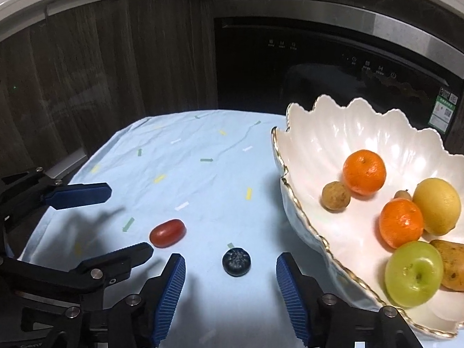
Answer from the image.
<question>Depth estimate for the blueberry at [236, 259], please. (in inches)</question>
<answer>Depth: 6.0 in.</answer>
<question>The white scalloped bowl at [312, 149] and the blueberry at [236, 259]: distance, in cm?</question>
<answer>13.6 cm or so.</answer>
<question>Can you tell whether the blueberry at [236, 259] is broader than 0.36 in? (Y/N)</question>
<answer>Y</answer>
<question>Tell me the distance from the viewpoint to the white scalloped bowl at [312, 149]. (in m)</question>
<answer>Estimated at 0.209 m.</answer>
